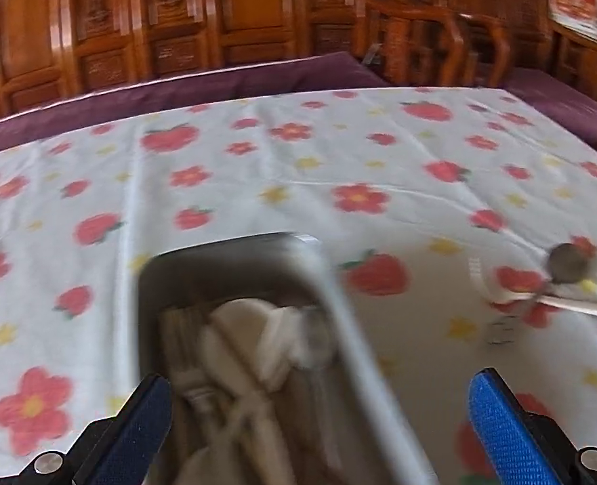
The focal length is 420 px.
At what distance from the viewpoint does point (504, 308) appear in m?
0.295

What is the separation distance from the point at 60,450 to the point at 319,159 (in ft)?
1.268

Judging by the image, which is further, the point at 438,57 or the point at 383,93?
the point at 438,57

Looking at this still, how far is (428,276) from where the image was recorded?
1.064ft

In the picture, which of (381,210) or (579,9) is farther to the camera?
(579,9)

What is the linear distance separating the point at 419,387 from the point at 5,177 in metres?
0.573

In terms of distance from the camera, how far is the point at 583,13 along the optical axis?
1.266 meters

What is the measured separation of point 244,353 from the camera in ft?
0.796

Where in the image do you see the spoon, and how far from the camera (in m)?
[570, 267], 0.316 m

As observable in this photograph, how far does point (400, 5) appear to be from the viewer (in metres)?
0.916

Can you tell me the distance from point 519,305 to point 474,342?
0.061 metres

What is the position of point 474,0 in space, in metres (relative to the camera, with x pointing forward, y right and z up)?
(1.216, 0.611, 0.880)

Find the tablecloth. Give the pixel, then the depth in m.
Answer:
(255,169), 0.454 m

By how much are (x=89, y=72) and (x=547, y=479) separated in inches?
52.72

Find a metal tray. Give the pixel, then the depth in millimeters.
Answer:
(370, 469), 205 millimeters

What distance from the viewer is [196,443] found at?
0.214 m

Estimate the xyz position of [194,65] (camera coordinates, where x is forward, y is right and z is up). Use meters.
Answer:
(1.146, -0.314, 0.532)

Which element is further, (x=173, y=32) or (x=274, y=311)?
(x=173, y=32)

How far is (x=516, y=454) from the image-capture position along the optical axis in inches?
3.07

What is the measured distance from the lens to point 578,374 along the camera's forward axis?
24.2 centimetres
